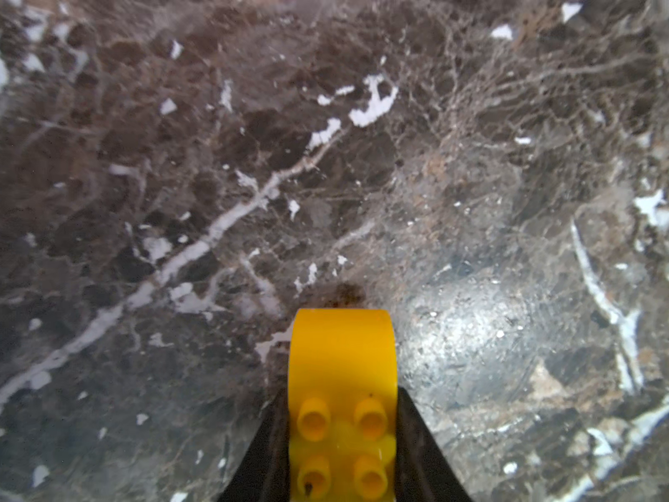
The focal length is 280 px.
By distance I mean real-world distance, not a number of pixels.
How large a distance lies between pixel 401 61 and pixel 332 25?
30 millimetres

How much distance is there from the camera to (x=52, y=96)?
109 mm

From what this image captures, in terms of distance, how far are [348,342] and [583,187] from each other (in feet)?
0.365

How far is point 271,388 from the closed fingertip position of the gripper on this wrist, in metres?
0.034

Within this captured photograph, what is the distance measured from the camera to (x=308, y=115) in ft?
0.357

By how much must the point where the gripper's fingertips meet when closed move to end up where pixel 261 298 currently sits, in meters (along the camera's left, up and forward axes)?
(0.030, 0.030, 0.018)

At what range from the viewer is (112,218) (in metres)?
0.112

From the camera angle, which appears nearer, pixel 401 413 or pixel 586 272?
pixel 401 413

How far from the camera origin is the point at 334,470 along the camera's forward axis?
0.265 feet

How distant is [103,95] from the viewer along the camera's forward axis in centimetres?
10.9

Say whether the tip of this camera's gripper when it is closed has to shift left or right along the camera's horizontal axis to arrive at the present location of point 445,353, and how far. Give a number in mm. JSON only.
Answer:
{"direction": "right", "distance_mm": 43}

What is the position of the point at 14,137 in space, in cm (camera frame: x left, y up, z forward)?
(12.3, 4.1, 11.0)

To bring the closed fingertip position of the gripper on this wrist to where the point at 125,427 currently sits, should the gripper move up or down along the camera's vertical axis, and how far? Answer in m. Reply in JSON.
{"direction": "down", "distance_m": 0.018}

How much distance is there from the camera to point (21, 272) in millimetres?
113

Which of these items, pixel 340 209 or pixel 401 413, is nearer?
pixel 401 413

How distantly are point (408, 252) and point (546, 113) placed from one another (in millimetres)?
76

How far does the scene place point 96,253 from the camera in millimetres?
112

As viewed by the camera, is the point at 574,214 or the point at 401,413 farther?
the point at 574,214

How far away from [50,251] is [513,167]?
0.184m

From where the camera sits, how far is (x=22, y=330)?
0.114 metres

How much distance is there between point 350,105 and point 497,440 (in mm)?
141

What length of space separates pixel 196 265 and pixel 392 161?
0.282 feet

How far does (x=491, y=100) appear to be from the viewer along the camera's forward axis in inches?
4.27

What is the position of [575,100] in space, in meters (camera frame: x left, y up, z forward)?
(-0.097, 0.056, 0.108)

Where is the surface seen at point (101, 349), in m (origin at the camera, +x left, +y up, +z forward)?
(0.091, -0.036, 0.115)
